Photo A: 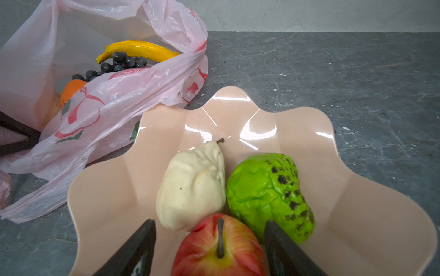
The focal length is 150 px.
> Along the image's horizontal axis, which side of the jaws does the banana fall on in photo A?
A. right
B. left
B. left
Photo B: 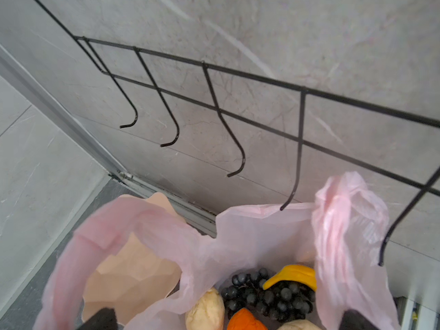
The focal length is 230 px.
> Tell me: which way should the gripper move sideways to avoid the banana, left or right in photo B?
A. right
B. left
B. left
